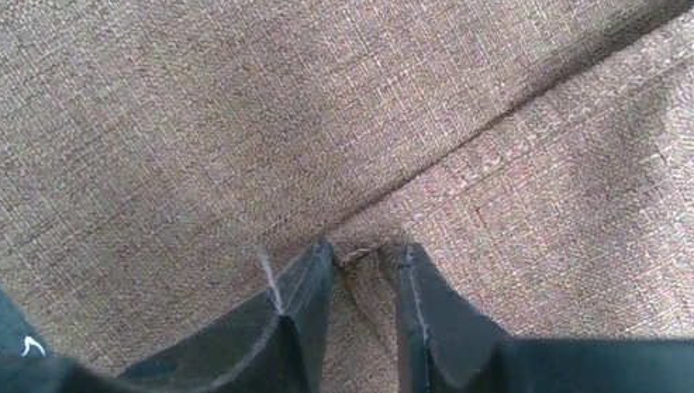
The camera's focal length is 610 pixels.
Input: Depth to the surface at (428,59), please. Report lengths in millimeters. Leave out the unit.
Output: 144
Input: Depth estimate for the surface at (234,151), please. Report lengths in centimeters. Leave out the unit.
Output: 14.7
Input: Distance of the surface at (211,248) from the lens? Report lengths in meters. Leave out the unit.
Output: 0.151
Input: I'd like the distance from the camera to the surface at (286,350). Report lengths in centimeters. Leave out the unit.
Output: 9.1
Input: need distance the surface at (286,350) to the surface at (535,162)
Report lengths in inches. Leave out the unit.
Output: 3.4
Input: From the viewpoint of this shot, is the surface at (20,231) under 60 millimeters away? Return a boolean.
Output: False
